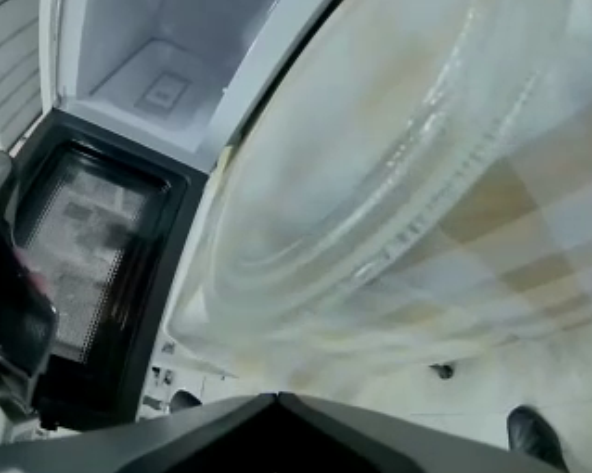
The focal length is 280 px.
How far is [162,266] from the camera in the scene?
306 millimetres

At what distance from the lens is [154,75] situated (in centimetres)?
41.9

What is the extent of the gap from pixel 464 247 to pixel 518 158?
0.150 ft

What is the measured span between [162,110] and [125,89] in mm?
64

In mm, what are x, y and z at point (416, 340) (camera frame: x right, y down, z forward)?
(104, 88, 220)

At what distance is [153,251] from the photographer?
30.8 cm

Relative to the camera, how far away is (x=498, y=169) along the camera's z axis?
0.072 m

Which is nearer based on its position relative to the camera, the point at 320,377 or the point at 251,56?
the point at 251,56

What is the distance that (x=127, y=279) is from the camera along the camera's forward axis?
283 millimetres

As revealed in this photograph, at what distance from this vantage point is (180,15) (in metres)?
0.412

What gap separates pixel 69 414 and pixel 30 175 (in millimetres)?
262

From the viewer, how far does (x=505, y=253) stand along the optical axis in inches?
4.07

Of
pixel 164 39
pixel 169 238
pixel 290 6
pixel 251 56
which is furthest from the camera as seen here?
pixel 164 39

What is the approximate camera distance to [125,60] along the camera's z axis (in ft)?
1.192

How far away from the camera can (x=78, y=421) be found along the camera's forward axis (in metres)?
0.199

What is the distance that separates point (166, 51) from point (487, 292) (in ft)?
1.923

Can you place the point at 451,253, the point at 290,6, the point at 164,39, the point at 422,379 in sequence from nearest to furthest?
the point at 451,253 → the point at 290,6 → the point at 164,39 → the point at 422,379

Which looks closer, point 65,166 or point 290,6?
point 290,6

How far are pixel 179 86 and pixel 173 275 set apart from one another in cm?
34.1

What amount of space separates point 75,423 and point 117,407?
4.7 centimetres

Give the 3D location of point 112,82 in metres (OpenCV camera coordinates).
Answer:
(-0.260, -0.226, 0.334)

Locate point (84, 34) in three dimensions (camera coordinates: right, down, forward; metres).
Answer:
(-0.222, -0.222, 0.221)

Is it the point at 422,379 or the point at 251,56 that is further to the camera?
the point at 422,379
